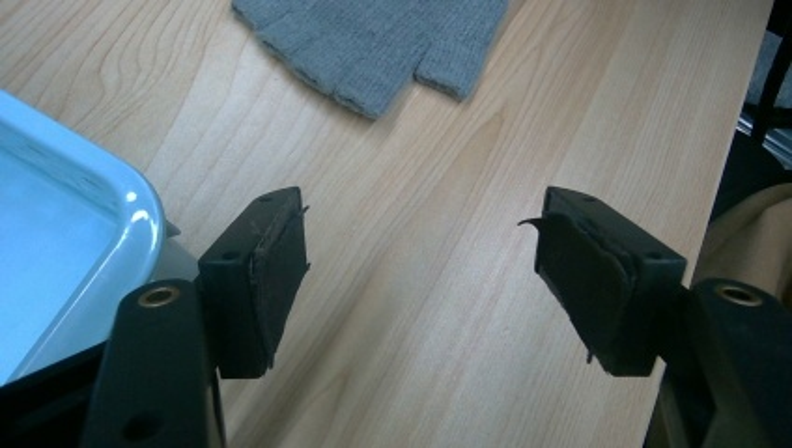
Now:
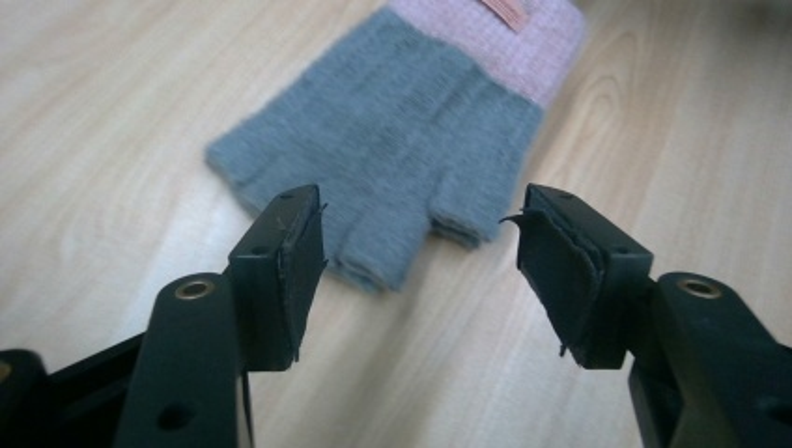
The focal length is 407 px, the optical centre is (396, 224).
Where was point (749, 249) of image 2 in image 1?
[682, 118]
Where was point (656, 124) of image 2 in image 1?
[618, 16]
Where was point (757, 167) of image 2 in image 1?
[695, 56]
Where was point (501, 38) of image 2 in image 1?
out of view
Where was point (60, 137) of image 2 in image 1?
out of view
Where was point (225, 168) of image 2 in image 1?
[250, 18]
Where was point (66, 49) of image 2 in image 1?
out of view
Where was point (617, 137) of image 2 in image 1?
[585, 23]
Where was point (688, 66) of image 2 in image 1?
out of view
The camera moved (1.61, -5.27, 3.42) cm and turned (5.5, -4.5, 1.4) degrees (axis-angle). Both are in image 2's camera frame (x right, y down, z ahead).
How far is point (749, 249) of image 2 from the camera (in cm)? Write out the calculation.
In image 1: (682, 118)
Lens distortion: small
With the camera's turn undone = (682, 118) rotated by (-5.5, 4.5, -1.4) degrees = (723, 146)
Disparity in y = 146 - 249 = -103 px
Pixels from centre = 146 - 224 = -78 px
Depth = (focal length * move down - pixels from centre * move ahead) / disparity = (407 * (-5.27) - (-78) * 3.42) / (-103) = (-2144.89 - (-266.76)) / (-103) = -1878.13 / (-103) = 18.2 cm
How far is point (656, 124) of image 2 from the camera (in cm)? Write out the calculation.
In image 1: (618, 16)
Lens distortion: small
With the camera's turn undone = (618, 16) rotated by (-5.5, 4.5, -1.4) degrees = (645, 49)
Disparity in y = 49 - 124 = -75 px
Pixels from centre = 49 - 224 = -175 px
Depth = (focal length * move down - pixels from centre * move ahead) / disparity = (407 * (-5.27) - (-175) * 3.42) / (-75) = (-2144.89 - (-598.5)) / (-75) = -1546.39 / (-75) = 20.6 cm
